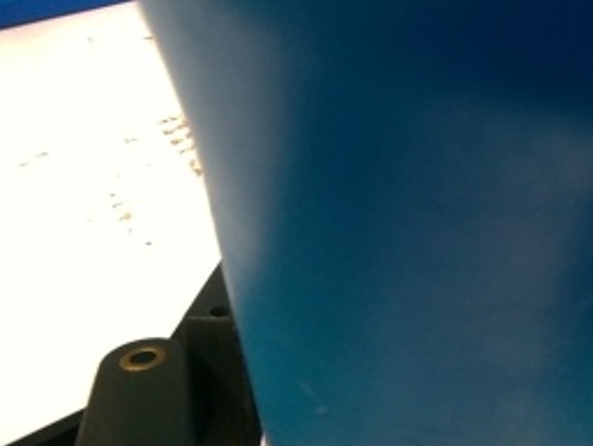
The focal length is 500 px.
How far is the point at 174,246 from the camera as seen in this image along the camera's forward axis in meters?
0.227

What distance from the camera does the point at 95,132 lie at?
296 mm

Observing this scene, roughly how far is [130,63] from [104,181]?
12.9 centimetres

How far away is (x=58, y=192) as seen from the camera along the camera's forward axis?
10.21 inches

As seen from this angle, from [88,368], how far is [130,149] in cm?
13.5

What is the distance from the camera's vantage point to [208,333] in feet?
0.275

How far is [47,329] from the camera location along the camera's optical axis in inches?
7.84

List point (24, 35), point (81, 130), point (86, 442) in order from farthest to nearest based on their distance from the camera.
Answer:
1. point (24, 35)
2. point (81, 130)
3. point (86, 442)

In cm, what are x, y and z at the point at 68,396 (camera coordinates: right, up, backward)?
(-7.7, -5.9, -17.8)

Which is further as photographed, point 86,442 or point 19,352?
point 19,352

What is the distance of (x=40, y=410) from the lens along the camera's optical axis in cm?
17.5

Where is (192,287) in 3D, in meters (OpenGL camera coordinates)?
(-0.041, -0.026, -0.209)

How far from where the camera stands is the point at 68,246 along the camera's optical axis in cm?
23.2

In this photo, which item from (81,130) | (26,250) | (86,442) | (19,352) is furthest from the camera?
(81,130)

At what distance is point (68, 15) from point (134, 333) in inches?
13.02

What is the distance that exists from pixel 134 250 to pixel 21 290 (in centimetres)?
4.5

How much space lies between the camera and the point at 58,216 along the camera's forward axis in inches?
9.72

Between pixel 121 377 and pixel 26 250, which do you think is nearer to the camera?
pixel 121 377

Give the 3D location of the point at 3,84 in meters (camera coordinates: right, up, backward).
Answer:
(-0.186, 0.088, -0.346)

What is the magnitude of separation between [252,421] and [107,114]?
268 millimetres

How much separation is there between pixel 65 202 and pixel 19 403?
0.347 ft

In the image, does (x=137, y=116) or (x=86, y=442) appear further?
(x=137, y=116)

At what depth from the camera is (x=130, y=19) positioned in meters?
0.412
